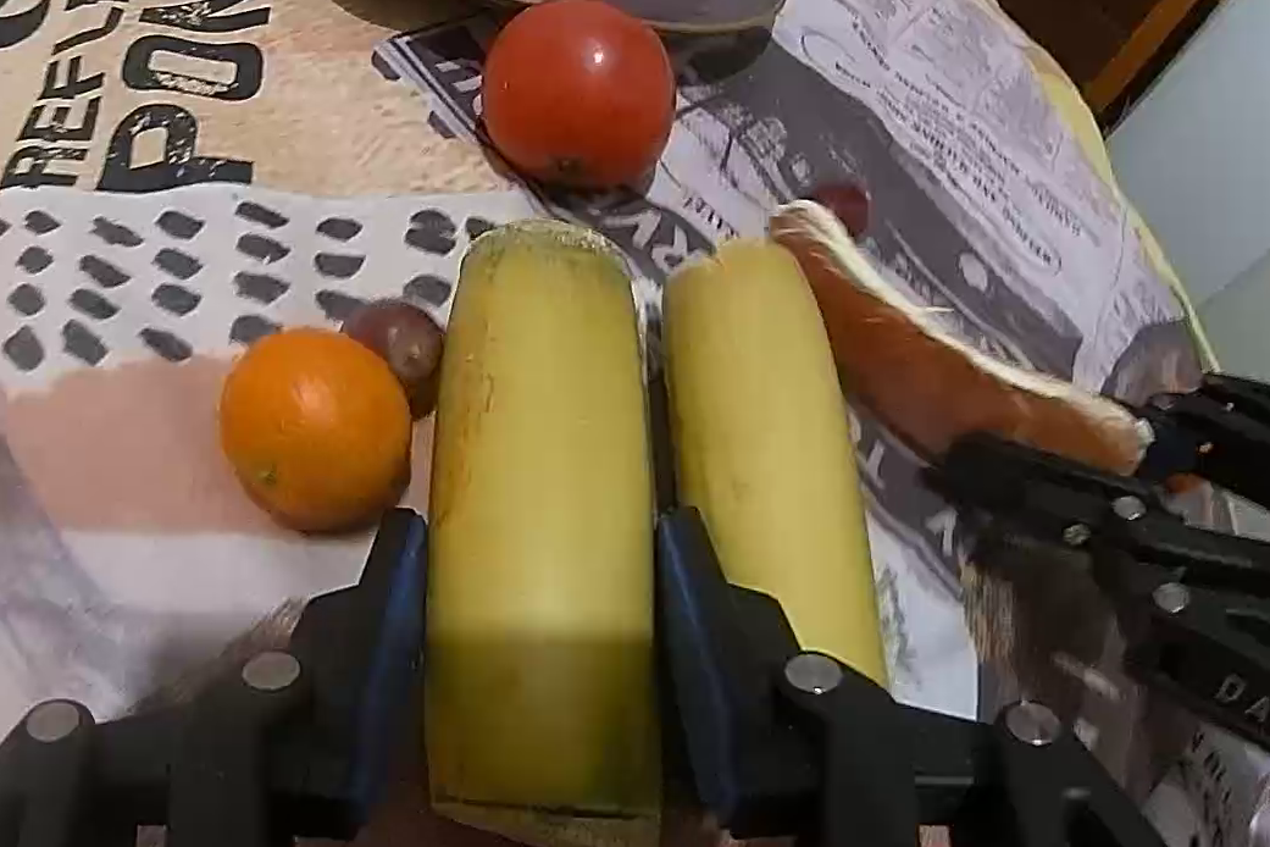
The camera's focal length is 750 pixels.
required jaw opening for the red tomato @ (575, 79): 4.6 cm
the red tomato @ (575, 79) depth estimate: 16.3 cm
